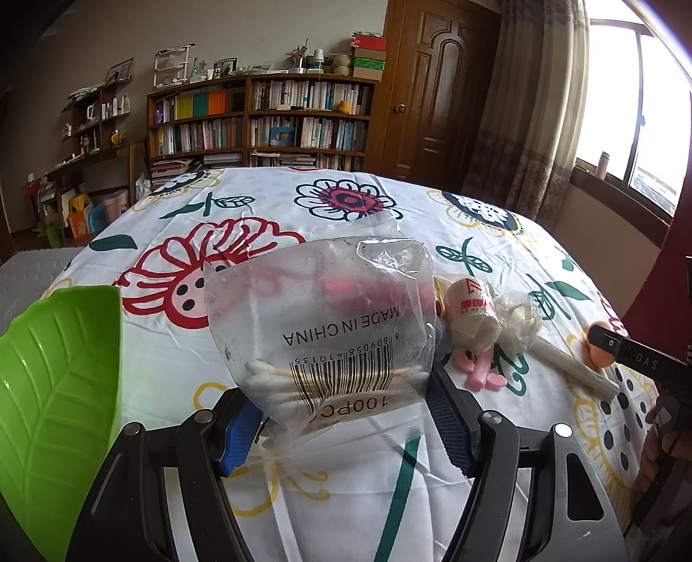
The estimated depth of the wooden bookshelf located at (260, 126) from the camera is 1.4 m.
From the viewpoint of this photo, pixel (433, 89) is 1.4 m away.
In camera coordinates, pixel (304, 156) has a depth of 1.6 m.
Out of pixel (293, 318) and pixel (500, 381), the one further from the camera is pixel (500, 381).
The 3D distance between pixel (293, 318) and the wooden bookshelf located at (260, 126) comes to 1.8 m.
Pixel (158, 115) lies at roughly 1.2 m from the camera.
